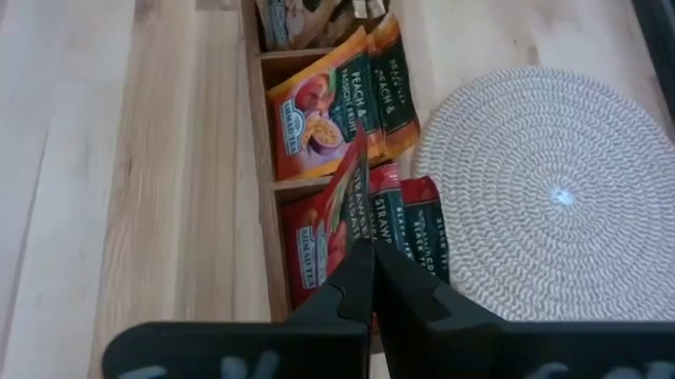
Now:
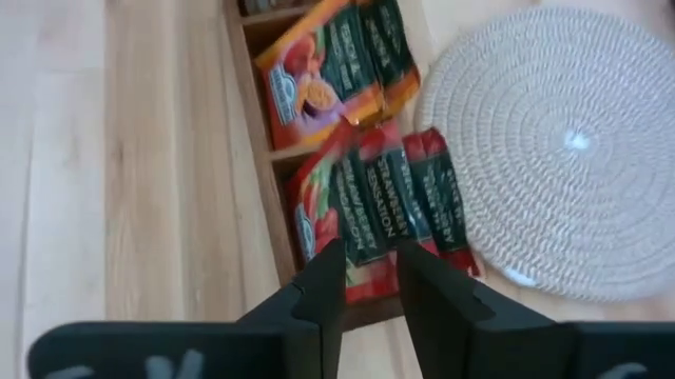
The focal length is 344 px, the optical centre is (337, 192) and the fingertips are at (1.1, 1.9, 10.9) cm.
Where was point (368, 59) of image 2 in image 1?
[374, 106]
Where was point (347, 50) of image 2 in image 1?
[356, 95]
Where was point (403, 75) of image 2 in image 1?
[405, 123]
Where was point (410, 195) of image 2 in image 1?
[402, 236]
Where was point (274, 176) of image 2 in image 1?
[275, 204]
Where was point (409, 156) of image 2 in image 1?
[405, 199]
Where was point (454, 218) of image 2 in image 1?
[439, 264]
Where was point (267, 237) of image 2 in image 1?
[261, 259]
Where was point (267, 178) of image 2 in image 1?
[268, 205]
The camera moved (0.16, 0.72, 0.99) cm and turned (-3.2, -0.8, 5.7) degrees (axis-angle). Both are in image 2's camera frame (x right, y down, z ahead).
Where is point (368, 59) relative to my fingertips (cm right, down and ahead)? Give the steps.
Same point in image 1: (374, 106)
Lens distortion: small
With the camera's turn undone = (374, 106) rotated by (3.2, 0.8, -5.7) degrees = (370, 82)
Shift in y = 82 − 59 = 23 px
Pixels from centre = 82 − 192 = -110 px
Depth = (focal length × move down − pixels from centre × move ahead) / shift = (344 × 0.72 − (-110) × 0.99) / 23 = (247.68 − (-108.9)) / 23 = 356.58 / 23 = 15.5 cm
Right of the camera = (x − centre x) × depth / focal length = (368 − 337) × 15.5 / 344 = 1.4 cm
Down from the camera = (y − centre y) × depth / focal length = (59 − 192) × 15.5 / 344 = -6.0 cm
Offset = (right, down, depth) − fingertips = (1.4, -6.0, 15.5) − (1.1, 1.9, 10.9) = (0.3, -7.9, 4.6) cm
Between the fingers? no
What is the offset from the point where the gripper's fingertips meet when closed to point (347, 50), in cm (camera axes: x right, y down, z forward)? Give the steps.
Same point in image 1: (356, 95)
Lens distortion: small
With the camera's turn undone = (356, 95) rotated by (3.2, 0.8, -5.7) degrees = (350, 72)
Shift in y = 72 − 50 = 22 px
Pixels from centre = 72 − 192 = -120 px
Depth = (focal length × move down − pixels from centre × move ahead) / shift = (344 × 0.72 − (-120) × 0.99) / 22 = (247.68 − (-118.8)) / 22 = 366.48 / 22 = 16.7 cm
Right of the camera = (x − centre x) × depth / focal length = (347 − 337) × 16.7 / 344 = 0.5 cm
Down from the camera = (y − centre y) × depth / focal length = (50 − 192) × 16.7 / 344 = -6.9 cm
Offset = (right, down, depth) − fingertips = (0.5, -6.9, 16.7) − (1.1, 1.9, 10.9) = (-0.6, -8.8, 5.8) cm
Between the fingers? no
